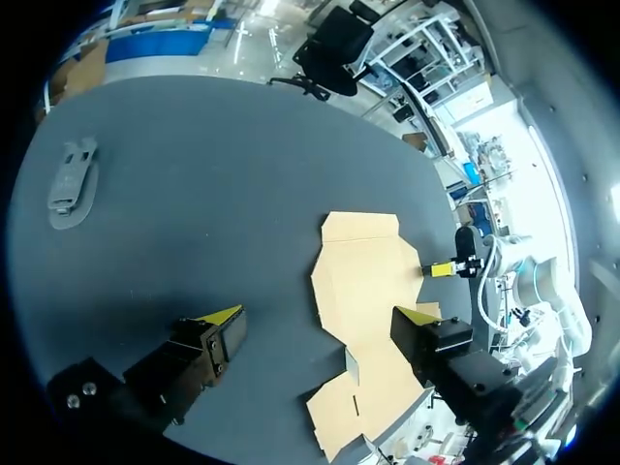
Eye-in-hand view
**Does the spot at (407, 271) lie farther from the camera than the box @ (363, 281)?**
Yes

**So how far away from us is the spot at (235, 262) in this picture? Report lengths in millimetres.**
196 millimetres

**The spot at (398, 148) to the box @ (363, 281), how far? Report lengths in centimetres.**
42.5 centimetres

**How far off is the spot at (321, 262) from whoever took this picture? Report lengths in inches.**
9.9 inches

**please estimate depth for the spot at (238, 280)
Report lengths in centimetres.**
19.3 centimetres

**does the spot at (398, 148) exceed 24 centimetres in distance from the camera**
Yes

